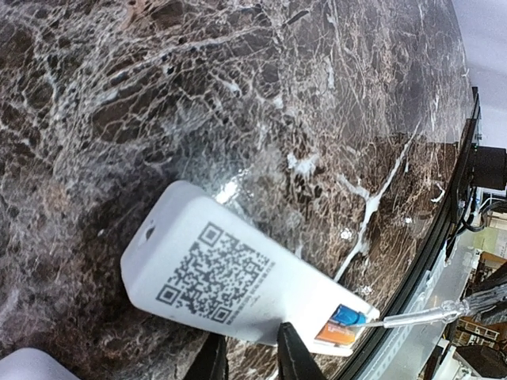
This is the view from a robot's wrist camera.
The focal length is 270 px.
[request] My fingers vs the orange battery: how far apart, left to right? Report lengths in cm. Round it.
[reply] right by 4
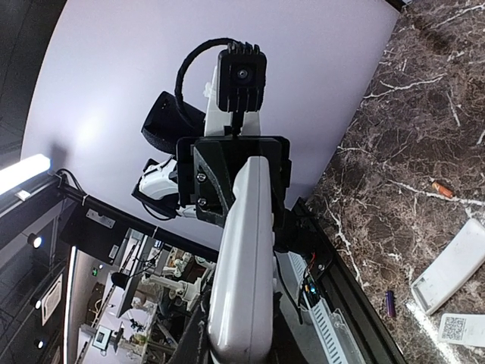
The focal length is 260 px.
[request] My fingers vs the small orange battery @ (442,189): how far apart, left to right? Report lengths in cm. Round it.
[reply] right by 30
